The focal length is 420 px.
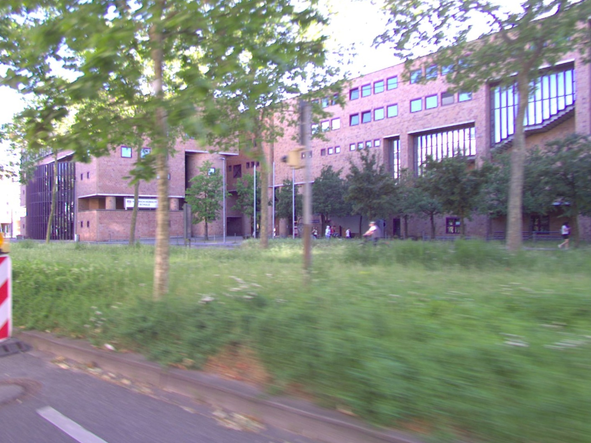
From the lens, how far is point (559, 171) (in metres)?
23.4

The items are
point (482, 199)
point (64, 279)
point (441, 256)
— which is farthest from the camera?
point (482, 199)

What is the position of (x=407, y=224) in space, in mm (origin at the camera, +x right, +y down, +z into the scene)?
(12910, 298, 50770)

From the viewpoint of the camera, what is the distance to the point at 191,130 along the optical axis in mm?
4136

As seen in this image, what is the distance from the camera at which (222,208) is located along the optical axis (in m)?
51.2

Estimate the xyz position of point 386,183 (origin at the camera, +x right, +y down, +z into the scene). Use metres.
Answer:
(6.17, -2.56, 29.42)

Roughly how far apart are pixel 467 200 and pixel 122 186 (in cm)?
4401

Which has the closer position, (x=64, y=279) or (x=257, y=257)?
(x=64, y=279)

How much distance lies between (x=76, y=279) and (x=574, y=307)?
723cm

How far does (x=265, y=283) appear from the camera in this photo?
829cm

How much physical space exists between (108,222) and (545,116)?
51.8 m

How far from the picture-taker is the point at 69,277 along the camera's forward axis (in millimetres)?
7385

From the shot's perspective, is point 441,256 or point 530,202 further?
point 530,202

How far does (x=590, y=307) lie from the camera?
4.70 metres

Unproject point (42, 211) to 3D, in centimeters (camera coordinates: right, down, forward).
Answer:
(-3921, -150, 6072)

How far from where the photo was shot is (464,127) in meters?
48.0

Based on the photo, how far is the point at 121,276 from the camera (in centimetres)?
700

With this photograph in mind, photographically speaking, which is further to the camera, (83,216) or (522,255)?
(83,216)

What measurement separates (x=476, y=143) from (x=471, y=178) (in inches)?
924

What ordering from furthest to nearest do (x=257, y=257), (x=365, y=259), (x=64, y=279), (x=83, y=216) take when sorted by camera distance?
(x=83, y=216) → (x=257, y=257) → (x=365, y=259) → (x=64, y=279)

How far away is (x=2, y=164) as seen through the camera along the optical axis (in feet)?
114

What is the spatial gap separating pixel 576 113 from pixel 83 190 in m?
57.0

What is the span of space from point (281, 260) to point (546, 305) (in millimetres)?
10789
